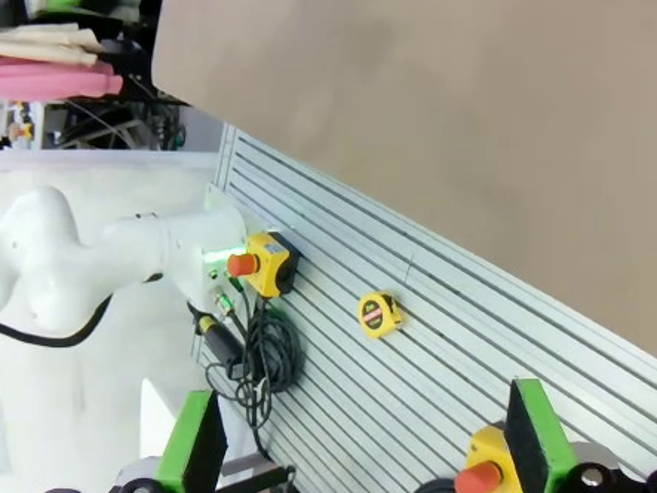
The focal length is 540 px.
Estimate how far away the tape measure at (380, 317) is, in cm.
74.6
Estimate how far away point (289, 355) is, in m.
0.87
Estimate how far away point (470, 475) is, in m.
0.51
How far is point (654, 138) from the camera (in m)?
0.32
